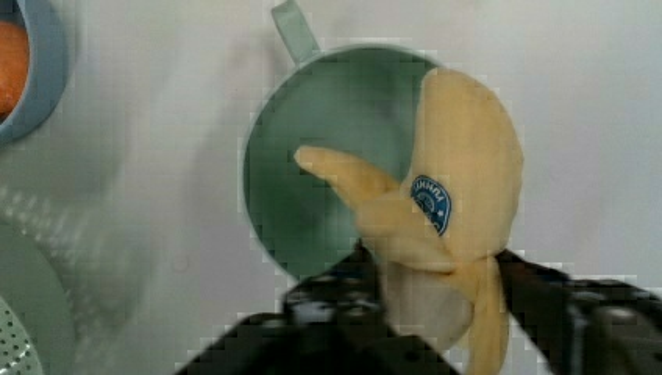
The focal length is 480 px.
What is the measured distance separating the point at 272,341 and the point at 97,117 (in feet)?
0.912

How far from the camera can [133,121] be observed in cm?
32.0

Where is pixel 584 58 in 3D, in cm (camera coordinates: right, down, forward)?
(15.2, -7.6, 29.8)

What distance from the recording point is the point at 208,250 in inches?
11.85

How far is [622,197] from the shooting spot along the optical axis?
283 millimetres

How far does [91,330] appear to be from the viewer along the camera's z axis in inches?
12.25

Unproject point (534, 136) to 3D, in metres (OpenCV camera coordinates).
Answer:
(0.119, -0.028, 0.293)

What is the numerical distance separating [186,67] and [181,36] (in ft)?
0.071

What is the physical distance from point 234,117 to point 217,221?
0.218 feet

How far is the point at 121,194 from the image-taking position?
1.032 ft

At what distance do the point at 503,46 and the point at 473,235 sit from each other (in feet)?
0.625

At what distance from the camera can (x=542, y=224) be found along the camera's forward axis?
285 millimetres

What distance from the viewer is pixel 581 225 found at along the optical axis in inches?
11.12

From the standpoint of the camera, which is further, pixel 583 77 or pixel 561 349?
pixel 583 77

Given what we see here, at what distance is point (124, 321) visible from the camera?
0.306 metres

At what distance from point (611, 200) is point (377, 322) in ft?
0.763

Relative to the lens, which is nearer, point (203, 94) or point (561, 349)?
point (561, 349)

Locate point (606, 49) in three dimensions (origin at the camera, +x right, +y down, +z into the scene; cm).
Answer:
(16.5, -8.2, 29.8)

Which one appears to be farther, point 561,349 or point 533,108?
point 533,108

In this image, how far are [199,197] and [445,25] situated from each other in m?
0.190

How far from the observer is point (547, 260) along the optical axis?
11.11 inches
